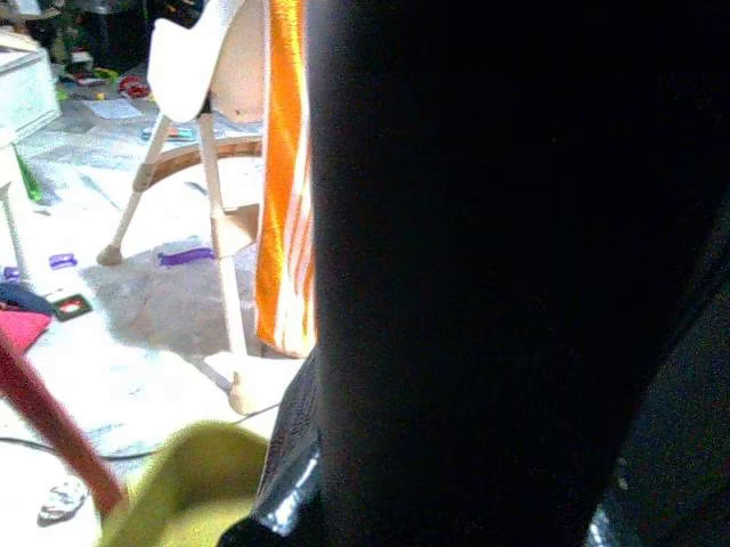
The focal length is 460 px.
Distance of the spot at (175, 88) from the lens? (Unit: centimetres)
86.2 centimetres

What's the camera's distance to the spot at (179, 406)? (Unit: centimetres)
93.7 centimetres

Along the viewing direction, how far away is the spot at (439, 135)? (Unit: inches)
2.2 inches

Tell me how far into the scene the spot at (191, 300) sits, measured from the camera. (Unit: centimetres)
119.6 centimetres

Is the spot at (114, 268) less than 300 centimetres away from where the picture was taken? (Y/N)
Y

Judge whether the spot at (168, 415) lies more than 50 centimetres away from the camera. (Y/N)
Y

